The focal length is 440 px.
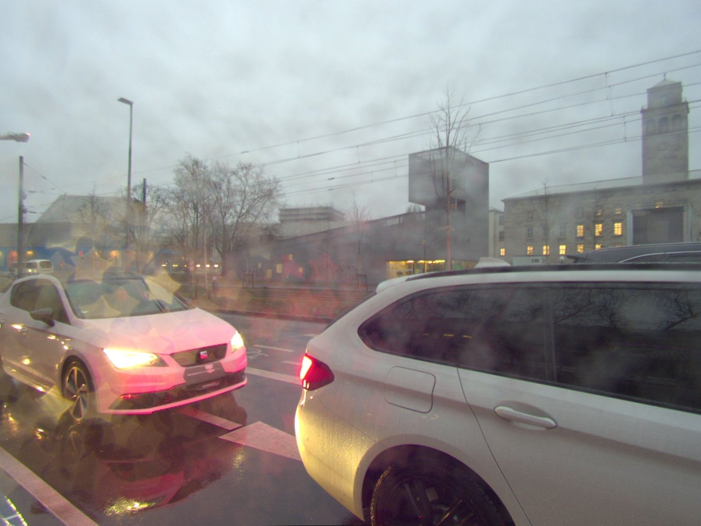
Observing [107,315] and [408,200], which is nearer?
[107,315]

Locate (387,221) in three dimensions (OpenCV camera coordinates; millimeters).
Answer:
(3920, -4405, 47622)

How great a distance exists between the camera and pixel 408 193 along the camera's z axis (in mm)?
45731

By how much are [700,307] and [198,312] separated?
15.5 feet

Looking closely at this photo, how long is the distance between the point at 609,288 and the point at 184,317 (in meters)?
4.19

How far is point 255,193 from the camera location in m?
78.0

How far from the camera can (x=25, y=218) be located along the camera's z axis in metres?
28.5

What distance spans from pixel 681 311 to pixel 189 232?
6216 centimetres

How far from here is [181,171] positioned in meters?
71.4

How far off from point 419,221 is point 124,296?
4053 cm

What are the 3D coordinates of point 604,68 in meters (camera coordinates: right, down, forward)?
(0.89, -0.66, 1.59)

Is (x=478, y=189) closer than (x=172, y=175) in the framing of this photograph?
Yes

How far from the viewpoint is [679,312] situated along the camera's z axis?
1740 mm

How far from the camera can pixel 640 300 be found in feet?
5.84

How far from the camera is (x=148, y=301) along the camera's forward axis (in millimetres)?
6239

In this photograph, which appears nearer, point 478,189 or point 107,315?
point 107,315

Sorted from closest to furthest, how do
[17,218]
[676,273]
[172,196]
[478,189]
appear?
[676,273]
[17,218]
[478,189]
[172,196]

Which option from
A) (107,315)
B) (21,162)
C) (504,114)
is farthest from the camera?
(21,162)

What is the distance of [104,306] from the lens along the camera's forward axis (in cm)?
645

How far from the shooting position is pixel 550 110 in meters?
1.83

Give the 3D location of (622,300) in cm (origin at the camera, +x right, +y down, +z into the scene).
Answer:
(107, 14, 179)

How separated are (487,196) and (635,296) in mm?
50855

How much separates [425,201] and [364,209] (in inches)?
816
